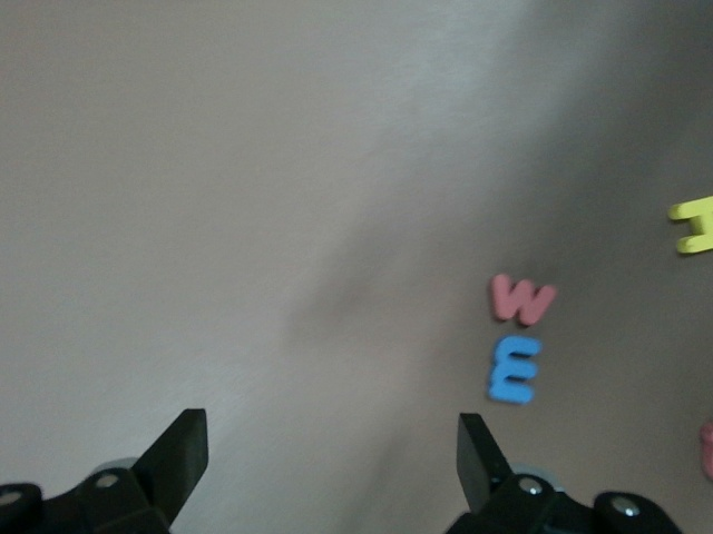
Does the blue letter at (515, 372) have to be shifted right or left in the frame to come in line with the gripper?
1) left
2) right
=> 1) left
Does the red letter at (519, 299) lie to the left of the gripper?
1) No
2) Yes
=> 1) No
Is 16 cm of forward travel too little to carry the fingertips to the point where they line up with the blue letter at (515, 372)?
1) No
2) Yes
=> 1) No
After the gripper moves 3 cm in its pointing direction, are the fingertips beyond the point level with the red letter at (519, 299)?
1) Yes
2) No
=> 2) No
